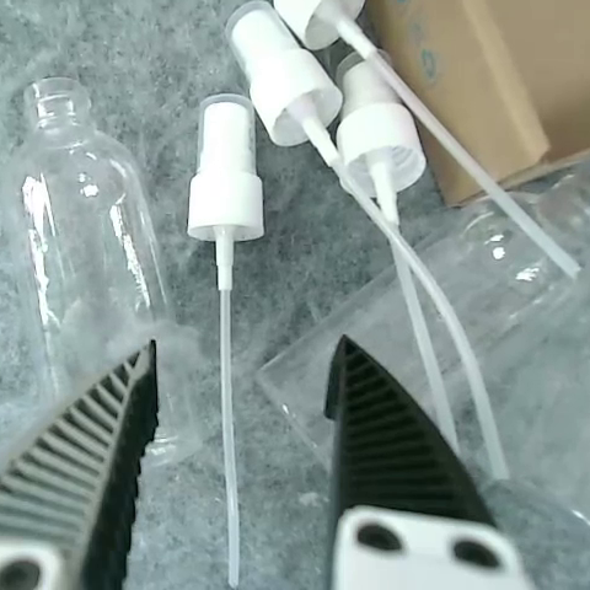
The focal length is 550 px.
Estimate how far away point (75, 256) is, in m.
0.172
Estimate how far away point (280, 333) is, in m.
0.168
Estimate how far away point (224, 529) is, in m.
0.170
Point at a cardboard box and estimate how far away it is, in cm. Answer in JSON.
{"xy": [513, 73], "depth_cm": 12.4}
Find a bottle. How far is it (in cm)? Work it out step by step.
Location: (81, 234)
Opposite edges: (21, 291), (157, 258)
Size in pixels = sqrt((157 - 21)^2 + (291 - 258)^2) = 140 px
True size ≈ 4.4 cm
Depth = focal length * true size / size in pixels = 550 * 4.4 / 140 = 17.3 cm
